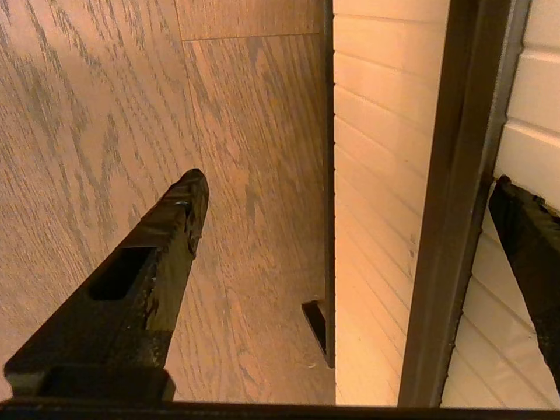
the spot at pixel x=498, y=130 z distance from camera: 112 mm
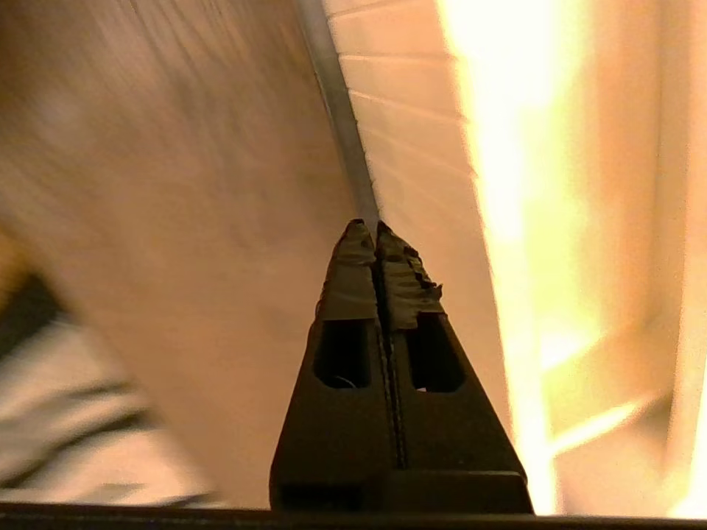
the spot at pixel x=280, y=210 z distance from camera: 598 mm
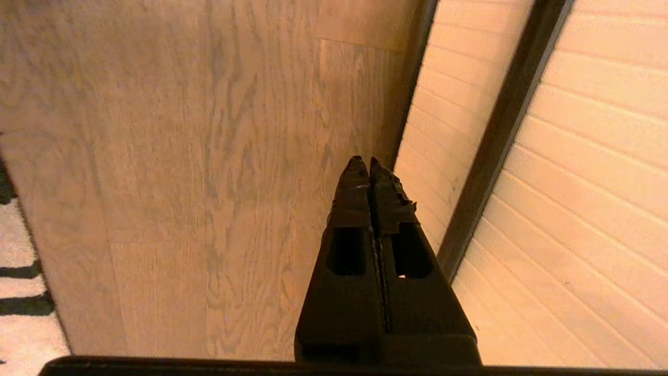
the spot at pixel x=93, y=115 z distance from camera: 388 mm
